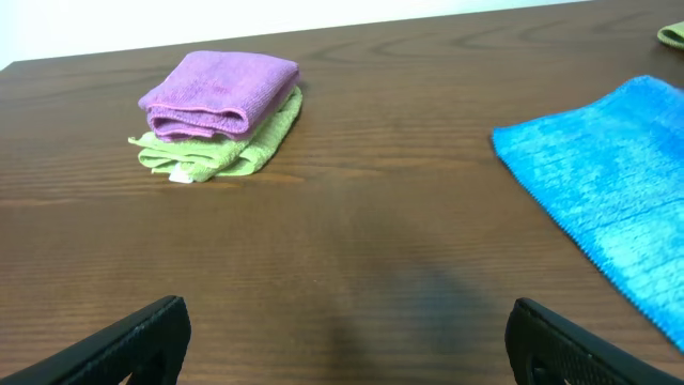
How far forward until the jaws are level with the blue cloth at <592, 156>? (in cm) 21
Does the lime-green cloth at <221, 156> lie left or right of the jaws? left
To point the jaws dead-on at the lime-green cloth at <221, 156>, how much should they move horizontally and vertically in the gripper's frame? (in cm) left: 11, then down: 3
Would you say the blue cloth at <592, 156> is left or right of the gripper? right
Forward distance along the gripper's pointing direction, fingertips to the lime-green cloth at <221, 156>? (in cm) 22
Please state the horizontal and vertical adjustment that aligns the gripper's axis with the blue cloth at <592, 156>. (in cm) right: 22, then down: 3
